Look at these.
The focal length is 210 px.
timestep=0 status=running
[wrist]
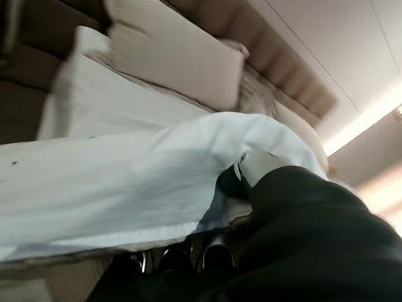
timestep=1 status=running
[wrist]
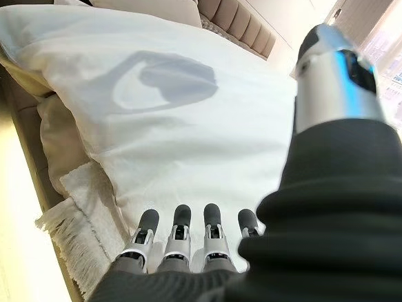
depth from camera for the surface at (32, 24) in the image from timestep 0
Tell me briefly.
Maybe 76.5 cm.
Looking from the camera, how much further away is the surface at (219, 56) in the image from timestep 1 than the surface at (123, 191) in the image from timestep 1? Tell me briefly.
16.7 cm, approximately.
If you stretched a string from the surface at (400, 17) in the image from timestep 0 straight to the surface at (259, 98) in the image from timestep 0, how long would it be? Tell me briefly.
Straight line: 138.3 cm.
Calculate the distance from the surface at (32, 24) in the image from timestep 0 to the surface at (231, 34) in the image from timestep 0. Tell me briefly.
Roughly 84.9 cm in a straight line.
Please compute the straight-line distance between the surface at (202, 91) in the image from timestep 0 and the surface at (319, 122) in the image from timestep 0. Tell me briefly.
About 140.4 cm.
